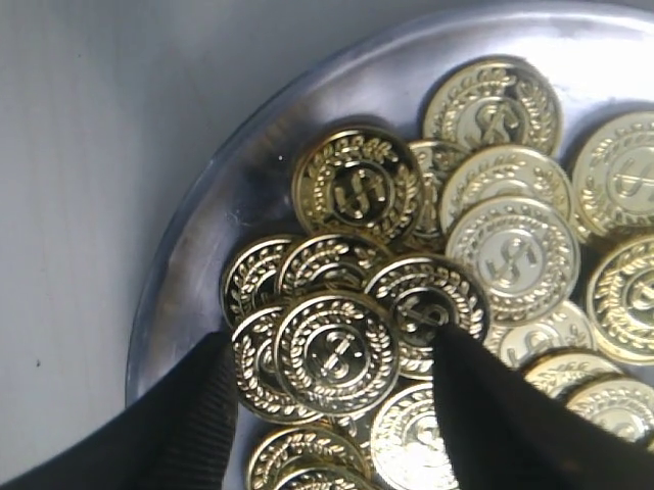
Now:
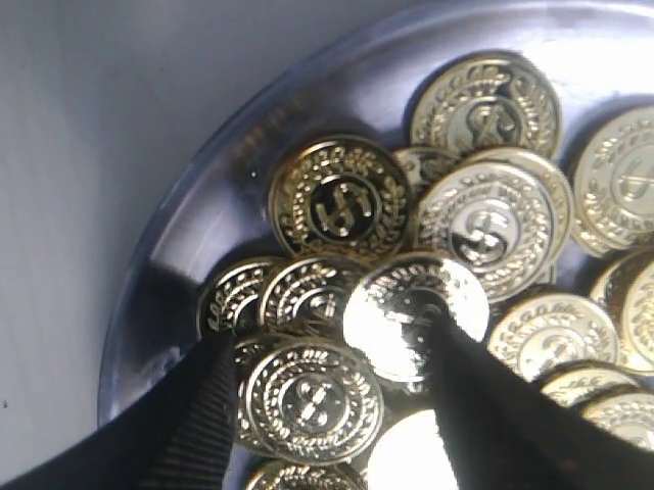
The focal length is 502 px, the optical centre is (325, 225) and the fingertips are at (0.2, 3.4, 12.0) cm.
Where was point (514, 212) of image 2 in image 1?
[517, 207]
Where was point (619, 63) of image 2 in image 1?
[615, 71]
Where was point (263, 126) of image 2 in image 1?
[290, 114]
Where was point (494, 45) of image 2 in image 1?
[501, 50]
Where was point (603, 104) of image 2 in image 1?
[600, 108]
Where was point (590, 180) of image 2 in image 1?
[587, 177]
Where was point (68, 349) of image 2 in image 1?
[101, 317]
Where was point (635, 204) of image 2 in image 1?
[628, 201]
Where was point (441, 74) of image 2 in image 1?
[453, 74]
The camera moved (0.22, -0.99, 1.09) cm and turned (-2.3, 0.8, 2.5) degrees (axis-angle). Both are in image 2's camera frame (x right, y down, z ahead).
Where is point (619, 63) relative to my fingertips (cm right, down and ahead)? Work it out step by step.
Match in image 1: (615, 71)
Lens distortion: small
Without the rotation = (615, 71) rotated by (2.3, -0.8, -2.5) degrees = (602, 37)
Parallax in y = 37 - 63 = -26 px
Pixels from centre = 37 - 225 = -188 px
Depth = (focal length * move down - pixels from centre * move ahead) / parallax = (502 * (-0.99) - (-188) * 1.09) / (-26) = (-496.98 - (-204.92)) / (-26) = -292.06 / (-26) = 11.2 cm
Right of the camera = (x - centre x) * depth / focal length = (619 - 325) * 11.2 / 502 = 6.6 cm
Down from the camera = (y - centre y) * depth / focal length = (63 - 225) * 11.2 / 502 = -3.6 cm
Offset = (right, down, depth) - fingertips = (6.6, -3.6, 11.2) - (0.2, 3.4, 12.0) = (6.4, -7.0, -0.8) cm
Between the fingers? no
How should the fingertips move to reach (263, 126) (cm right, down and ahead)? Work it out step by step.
Match in image 1: (290, 114)
Lens distortion: small
Without the rotation = (290, 114) rotated by (2.3, -0.8, -2.5) degrees = (277, 94)
Parallax in y = 94 - 126 = -32 px
Pixels from centre = 94 - 225 = -131 px
Depth = (focal length * move down - pixels from centre * move ahead) / parallax = (502 * (-0.99) - (-131) * 1.09) / (-32) = (-496.98 - (-142.79)) / (-32) = -354.19 / (-32) = 11.1 cm
Right of the camera = (x - centre x) * depth / focal length = (263 - 325) * 11.1 / 502 = -1.4 cm
Down from the camera = (y - centre y) * depth / focal length = (126 - 225) * 11.1 / 502 = -2.2 cm
Offset = (right, down, depth) - fingertips = (-1.4, -2.2, 11.1) - (0.2, 3.4, 12.0) = (-1.6, -5.6, -0.9) cm
Between the fingers? no
